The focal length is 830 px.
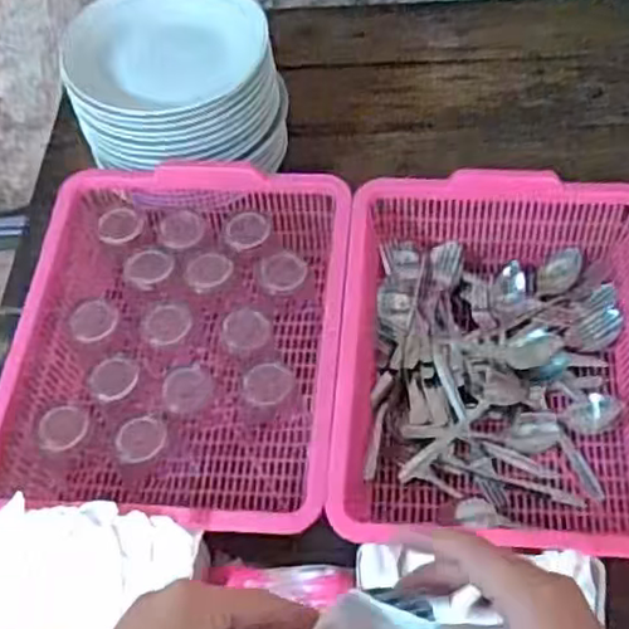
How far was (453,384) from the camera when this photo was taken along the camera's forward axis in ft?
2.662

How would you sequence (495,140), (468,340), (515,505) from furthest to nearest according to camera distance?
(495,140) > (468,340) > (515,505)

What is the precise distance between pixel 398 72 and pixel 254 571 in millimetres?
707

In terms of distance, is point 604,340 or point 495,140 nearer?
point 604,340

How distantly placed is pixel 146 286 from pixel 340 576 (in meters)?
0.342

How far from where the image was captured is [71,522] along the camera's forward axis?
68.0 centimetres

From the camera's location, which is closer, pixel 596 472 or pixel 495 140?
pixel 596 472

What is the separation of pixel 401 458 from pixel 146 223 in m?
0.353

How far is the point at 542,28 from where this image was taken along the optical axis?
115.6cm

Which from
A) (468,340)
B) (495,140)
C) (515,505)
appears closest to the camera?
(515,505)

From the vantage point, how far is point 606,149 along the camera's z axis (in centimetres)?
106.3

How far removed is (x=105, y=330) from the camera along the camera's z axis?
0.830m

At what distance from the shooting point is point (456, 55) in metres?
1.140

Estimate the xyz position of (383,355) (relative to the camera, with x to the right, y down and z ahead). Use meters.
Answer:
(0.070, 0.042, 0.836)

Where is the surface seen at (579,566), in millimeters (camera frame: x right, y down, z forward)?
(224, 214, 681)

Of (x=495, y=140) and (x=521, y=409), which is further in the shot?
(x=495, y=140)

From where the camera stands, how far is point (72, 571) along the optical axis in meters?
0.686

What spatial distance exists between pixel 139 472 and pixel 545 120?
683 millimetres

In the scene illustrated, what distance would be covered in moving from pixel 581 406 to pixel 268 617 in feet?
1.642

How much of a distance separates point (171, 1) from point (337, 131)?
258mm

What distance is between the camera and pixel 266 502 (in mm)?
801

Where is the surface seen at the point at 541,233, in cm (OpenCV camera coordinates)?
(24.3, -8.7, 87.6)

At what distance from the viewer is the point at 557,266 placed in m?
0.883
